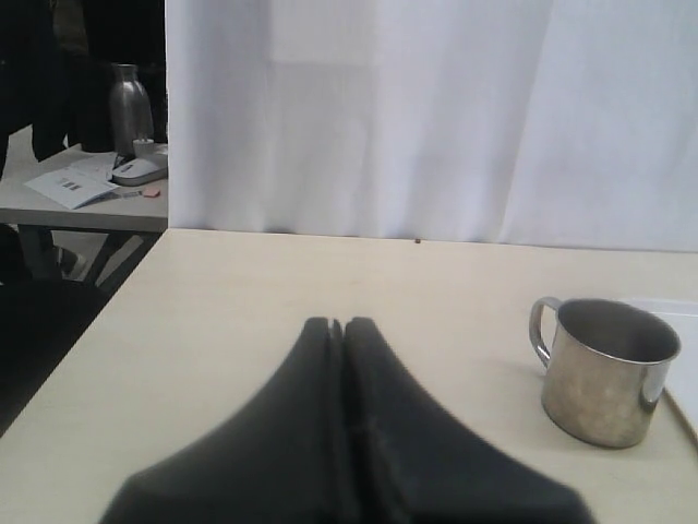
- the spot at pixel [311, 167] depth (from camera) (inches): 26.2
- the metal bottle at [129, 108] minus the spot at pixel [590, 198] depth (inches): 10.7
- camera-to-spot at pixel [104, 112] distance (inches): 38.2
- the spot at pixel [477, 38] distance from lens (inches): 23.5
- the spot at pixel [351, 105] depth (inches): 24.8
- depth of the spot at pixel [288, 115] (inches): 25.0
